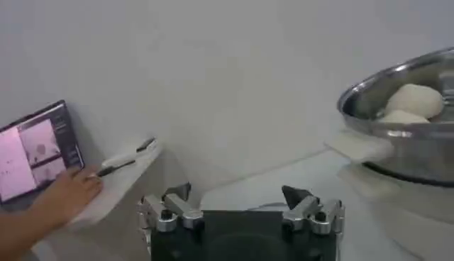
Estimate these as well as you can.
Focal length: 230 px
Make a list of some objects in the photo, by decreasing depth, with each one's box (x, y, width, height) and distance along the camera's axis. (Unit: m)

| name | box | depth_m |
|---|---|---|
| laptop | [0, 100, 84, 111] | 0.775 |
| white dough ball | [385, 84, 59, 34] | 0.354 |
| white dough ball | [378, 110, 51, 14] | 0.310 |
| metal bowl | [338, 48, 116, 139] | 0.240 |

